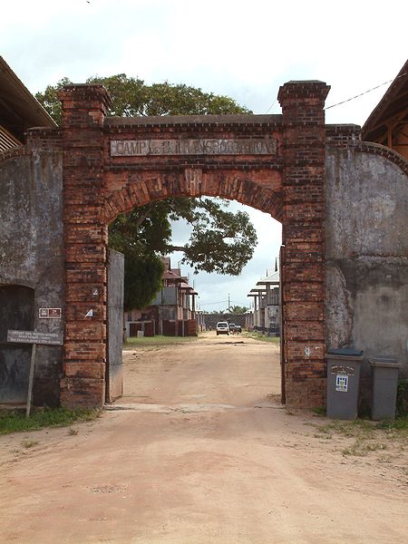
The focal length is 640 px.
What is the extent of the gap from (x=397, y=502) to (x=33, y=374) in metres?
7.64

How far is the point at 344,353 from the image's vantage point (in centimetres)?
1155

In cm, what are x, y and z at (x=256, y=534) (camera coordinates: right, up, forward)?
(41, -207, 506)

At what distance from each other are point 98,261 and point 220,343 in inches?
1049

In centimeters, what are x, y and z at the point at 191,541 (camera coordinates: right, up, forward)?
(-9, -204, 484)

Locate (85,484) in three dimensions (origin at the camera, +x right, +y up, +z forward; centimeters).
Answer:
(-123, -222, 668)

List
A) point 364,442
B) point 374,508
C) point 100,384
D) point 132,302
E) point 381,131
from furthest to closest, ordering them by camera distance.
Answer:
point 132,302 → point 381,131 → point 100,384 → point 364,442 → point 374,508

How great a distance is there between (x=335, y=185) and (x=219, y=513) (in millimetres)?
8114

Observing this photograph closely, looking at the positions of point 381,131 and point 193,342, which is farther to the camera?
point 193,342

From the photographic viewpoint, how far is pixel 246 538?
4965 millimetres

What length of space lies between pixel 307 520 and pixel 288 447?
356 centimetres

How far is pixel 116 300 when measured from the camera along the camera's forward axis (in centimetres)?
1332

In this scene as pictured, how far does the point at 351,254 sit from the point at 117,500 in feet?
24.9

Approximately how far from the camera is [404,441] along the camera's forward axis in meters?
9.77

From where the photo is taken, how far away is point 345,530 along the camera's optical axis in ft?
17.0

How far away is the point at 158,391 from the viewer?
15.1 m

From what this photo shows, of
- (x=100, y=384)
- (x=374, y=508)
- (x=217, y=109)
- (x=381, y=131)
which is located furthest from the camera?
(x=217, y=109)

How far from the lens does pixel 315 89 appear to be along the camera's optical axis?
12227 millimetres

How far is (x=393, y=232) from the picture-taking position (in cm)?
1223

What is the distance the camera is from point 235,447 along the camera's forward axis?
8.60m

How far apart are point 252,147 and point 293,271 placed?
2529mm

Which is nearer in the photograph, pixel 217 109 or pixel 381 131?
pixel 381 131

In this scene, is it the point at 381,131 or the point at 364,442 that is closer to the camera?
the point at 364,442
